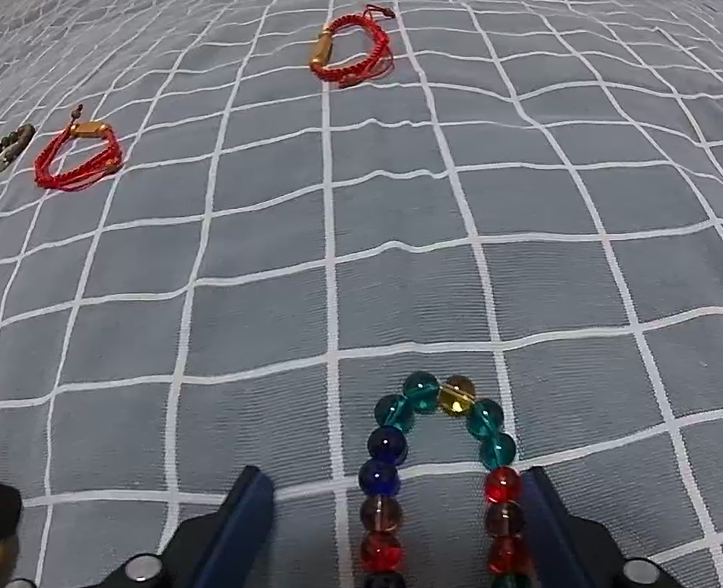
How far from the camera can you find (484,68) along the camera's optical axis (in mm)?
227

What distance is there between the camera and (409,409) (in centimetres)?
11.6

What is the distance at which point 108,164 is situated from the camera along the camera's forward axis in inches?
7.80

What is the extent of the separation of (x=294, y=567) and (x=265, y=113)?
191 mm

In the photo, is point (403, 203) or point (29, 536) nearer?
point (29, 536)

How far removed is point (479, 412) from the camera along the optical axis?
11.5 centimetres

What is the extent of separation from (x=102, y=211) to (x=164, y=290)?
0.065m

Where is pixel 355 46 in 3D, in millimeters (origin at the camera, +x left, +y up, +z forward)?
(6, 143, 245)

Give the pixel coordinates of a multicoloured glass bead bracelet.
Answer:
(447, 519)

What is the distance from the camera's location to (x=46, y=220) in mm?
188

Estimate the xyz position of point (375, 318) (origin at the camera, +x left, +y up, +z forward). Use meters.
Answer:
(-0.004, -0.007, 0.138)

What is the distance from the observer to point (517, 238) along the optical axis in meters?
0.151

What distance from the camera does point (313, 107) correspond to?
20.9 cm

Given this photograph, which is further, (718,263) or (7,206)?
(7,206)

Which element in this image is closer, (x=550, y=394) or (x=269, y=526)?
(x=269, y=526)

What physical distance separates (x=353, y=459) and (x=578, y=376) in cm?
6.7

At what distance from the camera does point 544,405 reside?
0.387 feet

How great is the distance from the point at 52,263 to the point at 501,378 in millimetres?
181
